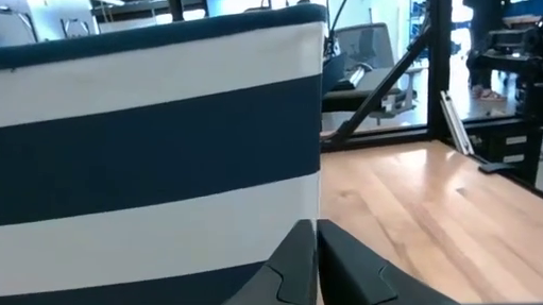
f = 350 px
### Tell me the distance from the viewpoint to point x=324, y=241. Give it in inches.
3.5 in.

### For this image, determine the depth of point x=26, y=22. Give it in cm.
375.7 cm.

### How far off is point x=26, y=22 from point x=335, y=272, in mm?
4729 mm.

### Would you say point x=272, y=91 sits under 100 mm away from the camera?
No.

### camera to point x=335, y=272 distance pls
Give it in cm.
8.0 cm.

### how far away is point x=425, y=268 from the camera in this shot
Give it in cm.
35.3 cm.

